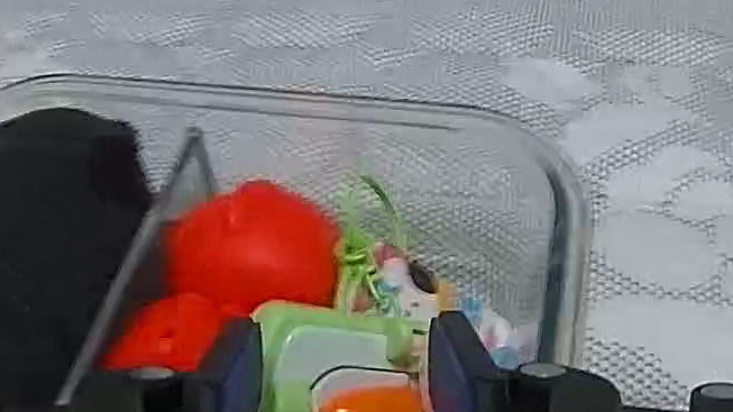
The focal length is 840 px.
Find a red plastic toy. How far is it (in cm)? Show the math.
Pixel: (260, 243)
Endpoints: (165, 248), (335, 248)
Size in the image = 335 − 165 = 170 px
Actual size ≈ 4.5 cm
Distance from the camera = focal length × actual size ÷ size in the image = 840 × 4.5 ÷ 170 = 22.2 cm
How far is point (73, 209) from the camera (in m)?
0.21
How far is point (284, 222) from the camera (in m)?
0.21
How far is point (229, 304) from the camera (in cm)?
19.9
